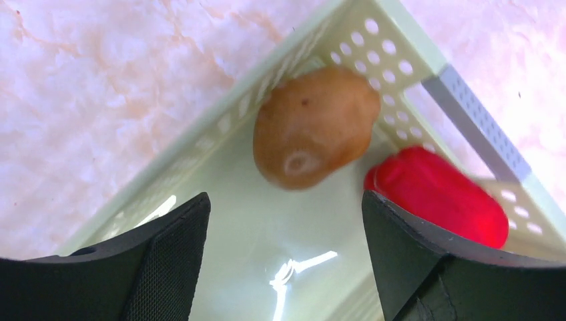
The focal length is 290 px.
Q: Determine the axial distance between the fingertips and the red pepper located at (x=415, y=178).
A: about 2.9 cm
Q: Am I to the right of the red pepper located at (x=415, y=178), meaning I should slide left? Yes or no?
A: no
